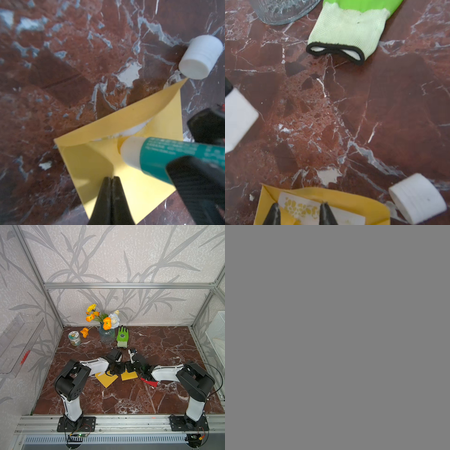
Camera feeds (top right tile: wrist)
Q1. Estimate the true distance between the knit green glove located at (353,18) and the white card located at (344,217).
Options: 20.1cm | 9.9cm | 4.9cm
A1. 20.1cm

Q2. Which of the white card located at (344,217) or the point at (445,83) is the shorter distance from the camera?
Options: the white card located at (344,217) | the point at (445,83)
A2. the white card located at (344,217)

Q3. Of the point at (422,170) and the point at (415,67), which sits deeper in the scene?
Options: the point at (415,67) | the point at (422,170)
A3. the point at (415,67)

